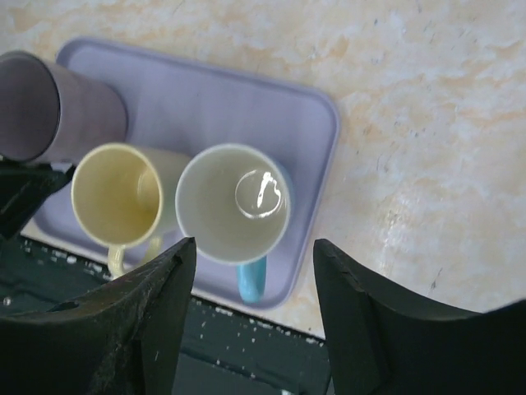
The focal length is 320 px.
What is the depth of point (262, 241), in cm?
24.5
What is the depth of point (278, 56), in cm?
30.9
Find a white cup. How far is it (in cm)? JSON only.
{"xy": [233, 195], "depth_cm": 32.0}
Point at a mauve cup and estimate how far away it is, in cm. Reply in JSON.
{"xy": [59, 114], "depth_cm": 25.4}
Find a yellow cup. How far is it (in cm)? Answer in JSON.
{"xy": [125, 183], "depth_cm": 30.9}
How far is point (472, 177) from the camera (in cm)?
28.6
